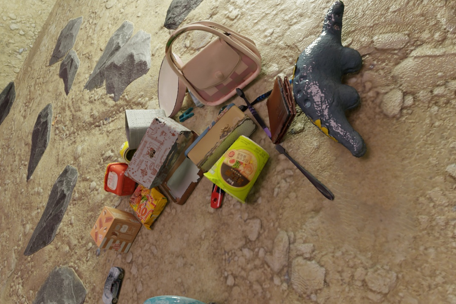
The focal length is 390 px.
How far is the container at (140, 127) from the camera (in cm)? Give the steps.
Edge pixels: (125, 116), (166, 116)
Actual span across the line of sight ≈ 11.8 cm
Span in the image = 166 − 125 = 41 px
Distance = focal length × actual span ÷ span in the image = 390 × 11.8 ÷ 41 = 112.2 cm
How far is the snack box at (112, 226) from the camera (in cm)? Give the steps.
Edge pixels: (125, 211), (104, 249)
Actual span across the line of sight ≈ 12.0 cm
Span in the image = √((125 − 104)² + (249 − 211)²) = 43 px
Distance = focal length × actual span ÷ span in the image = 390 × 12.0 ÷ 43 = 108.8 cm
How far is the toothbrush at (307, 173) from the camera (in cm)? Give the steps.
Edge pixels: (277, 144), (333, 199)
Actual span across the line of sight ≈ 16.1 cm
Span in the image = √((333 − 277)² + (199 − 144)²) = 78 px
Distance = focal length × actual span ÷ span in the image = 390 × 16.1 ÷ 78 = 80.5 cm
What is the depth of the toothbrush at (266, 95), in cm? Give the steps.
Edge pixels: (240, 109), (292, 82)
Actual span across the line of sight ≈ 14.2 cm
Span in the image = √((292 − 240)² + (109 − 82)²) = 59 px
Distance = focal length × actual span ÷ span in the image = 390 × 14.2 ÷ 59 = 93.9 cm
